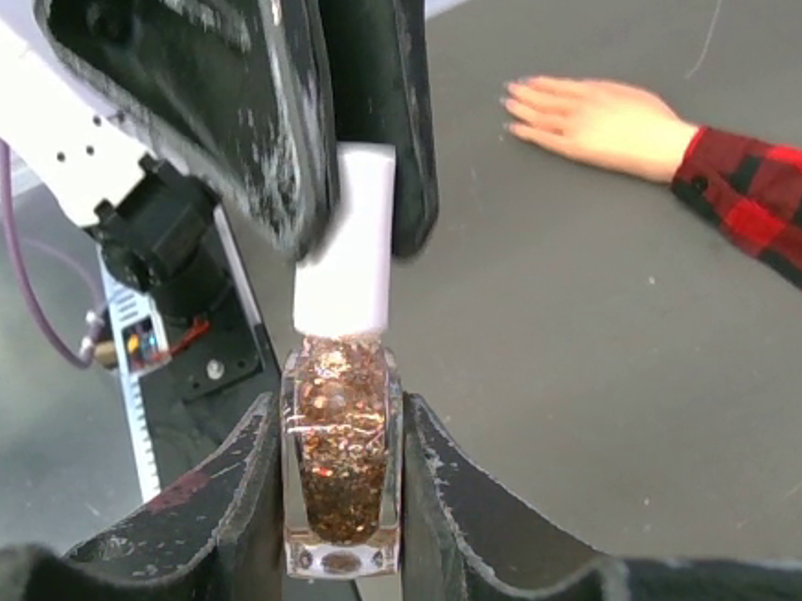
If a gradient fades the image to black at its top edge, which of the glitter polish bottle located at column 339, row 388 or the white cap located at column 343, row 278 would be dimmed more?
The white cap

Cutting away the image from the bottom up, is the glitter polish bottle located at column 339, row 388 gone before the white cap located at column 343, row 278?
Yes

